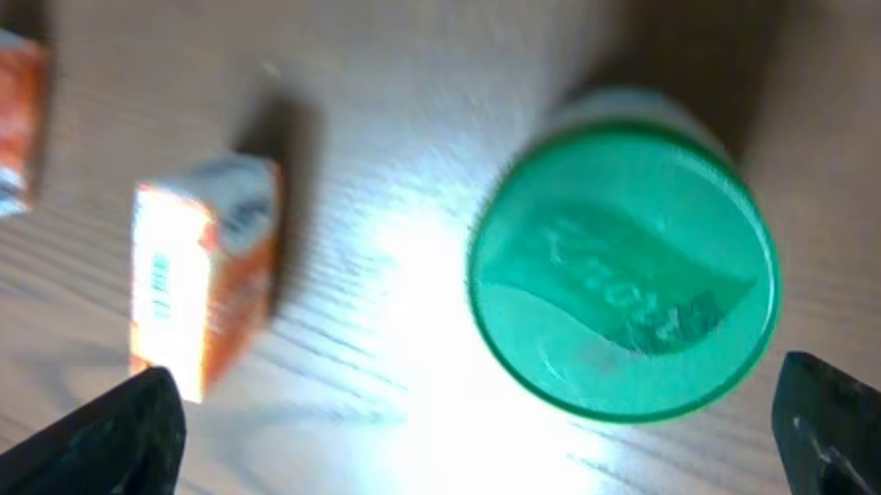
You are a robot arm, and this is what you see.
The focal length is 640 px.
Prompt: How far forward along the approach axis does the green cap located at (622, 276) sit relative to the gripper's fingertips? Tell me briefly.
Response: Roughly 4.4 centimetres ahead of the tips.

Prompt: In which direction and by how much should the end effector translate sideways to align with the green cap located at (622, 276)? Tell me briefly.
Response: Maybe 3.3 centimetres to the right.

